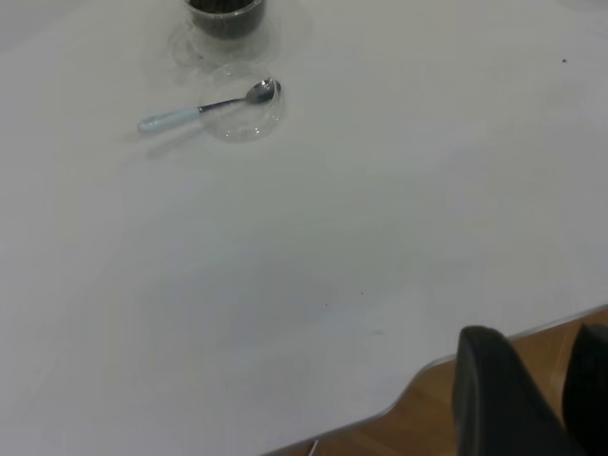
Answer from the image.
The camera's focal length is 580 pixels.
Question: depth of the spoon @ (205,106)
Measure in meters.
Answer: Its depth is about 0.591 m.

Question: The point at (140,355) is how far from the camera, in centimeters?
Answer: Somewhere near 48.6 cm.

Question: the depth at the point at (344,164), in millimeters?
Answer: Approximately 553 mm.

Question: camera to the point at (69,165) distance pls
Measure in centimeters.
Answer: Around 57.2 cm.

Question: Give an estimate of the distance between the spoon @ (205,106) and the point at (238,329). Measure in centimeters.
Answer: ~23.7 cm

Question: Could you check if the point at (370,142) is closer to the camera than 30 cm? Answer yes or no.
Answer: No.

